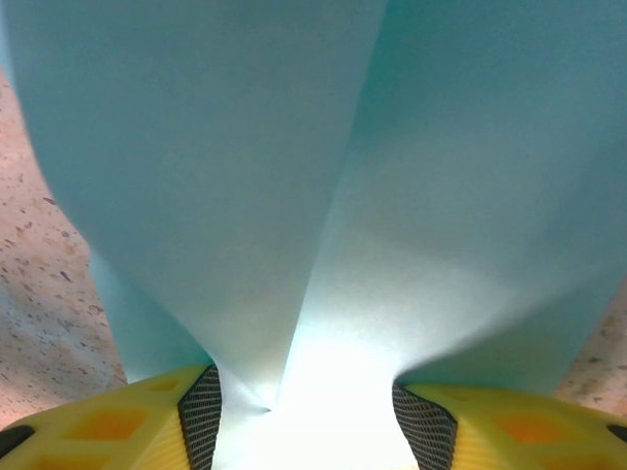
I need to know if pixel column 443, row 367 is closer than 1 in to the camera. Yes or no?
no

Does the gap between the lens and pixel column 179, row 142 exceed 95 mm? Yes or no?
no

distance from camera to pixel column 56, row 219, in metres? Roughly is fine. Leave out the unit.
0.08

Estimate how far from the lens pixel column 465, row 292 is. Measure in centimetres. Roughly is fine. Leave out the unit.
6

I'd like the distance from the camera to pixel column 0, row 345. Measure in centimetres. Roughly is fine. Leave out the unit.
13

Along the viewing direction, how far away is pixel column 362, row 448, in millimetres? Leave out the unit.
104

